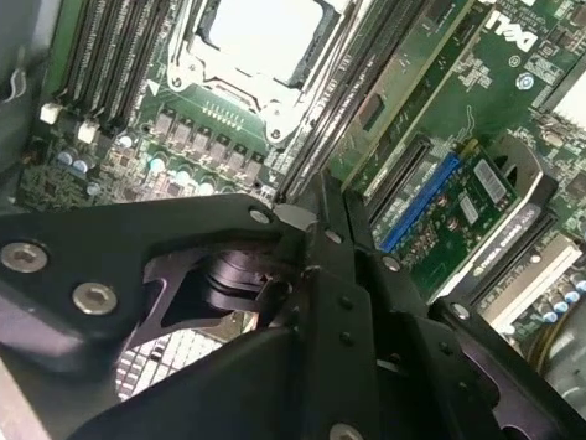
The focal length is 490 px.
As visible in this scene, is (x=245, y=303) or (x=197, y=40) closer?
(x=245, y=303)

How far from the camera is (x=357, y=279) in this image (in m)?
0.128

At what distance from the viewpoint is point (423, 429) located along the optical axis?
81mm

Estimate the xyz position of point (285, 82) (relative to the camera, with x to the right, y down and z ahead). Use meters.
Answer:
(-0.004, -0.067, 0.240)

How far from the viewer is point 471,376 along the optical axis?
91 millimetres

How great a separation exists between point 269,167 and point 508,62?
12.9 centimetres

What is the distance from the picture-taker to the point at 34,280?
0.071m

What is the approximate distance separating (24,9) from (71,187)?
0.333 feet

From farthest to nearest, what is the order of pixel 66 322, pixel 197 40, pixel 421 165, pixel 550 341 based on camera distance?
pixel 550 341 > pixel 421 165 > pixel 197 40 > pixel 66 322

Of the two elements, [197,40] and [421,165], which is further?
[421,165]

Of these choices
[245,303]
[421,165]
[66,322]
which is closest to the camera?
[66,322]

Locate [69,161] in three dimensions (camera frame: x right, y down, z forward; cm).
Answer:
(-12.2, -3.2, 26.9)

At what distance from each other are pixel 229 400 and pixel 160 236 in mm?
36

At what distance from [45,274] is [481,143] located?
0.748 feet

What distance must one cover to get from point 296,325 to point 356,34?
175mm

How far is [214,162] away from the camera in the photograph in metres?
0.269

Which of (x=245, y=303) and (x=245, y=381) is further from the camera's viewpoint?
(x=245, y=303)

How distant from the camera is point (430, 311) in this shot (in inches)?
4.85

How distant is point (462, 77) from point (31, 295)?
0.220 m

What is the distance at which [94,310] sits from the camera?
7.1cm

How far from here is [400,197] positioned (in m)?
0.270

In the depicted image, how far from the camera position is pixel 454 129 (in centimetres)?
24.9

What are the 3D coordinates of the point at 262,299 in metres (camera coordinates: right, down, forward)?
(-0.007, 0.019, 0.117)
